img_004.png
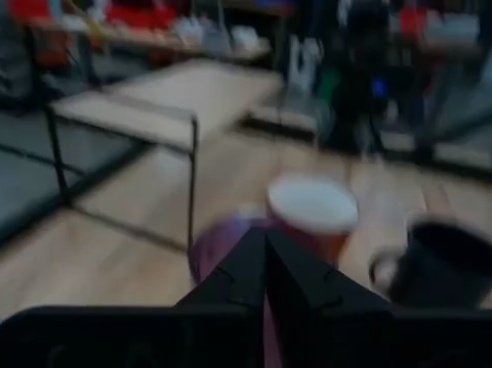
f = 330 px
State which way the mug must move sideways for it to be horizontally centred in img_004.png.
left
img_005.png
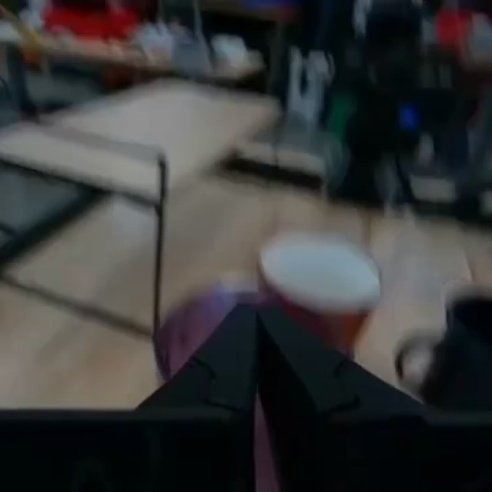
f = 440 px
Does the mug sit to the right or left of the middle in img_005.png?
right
